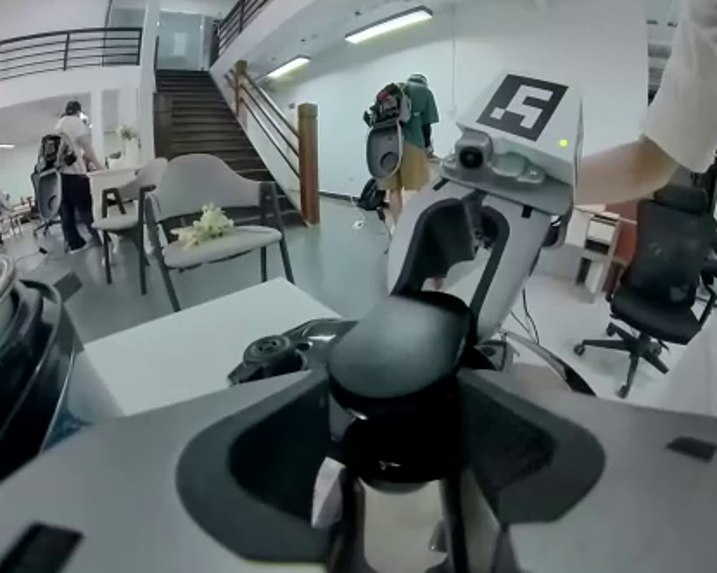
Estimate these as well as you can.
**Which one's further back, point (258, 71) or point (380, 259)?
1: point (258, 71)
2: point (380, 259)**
1

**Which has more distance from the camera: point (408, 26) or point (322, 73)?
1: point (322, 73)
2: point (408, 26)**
1

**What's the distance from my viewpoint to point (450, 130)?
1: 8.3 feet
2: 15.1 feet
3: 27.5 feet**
1

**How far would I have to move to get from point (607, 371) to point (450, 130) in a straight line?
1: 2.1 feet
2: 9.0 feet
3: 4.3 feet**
2

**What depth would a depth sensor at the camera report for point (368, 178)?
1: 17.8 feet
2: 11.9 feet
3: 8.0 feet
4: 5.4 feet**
2

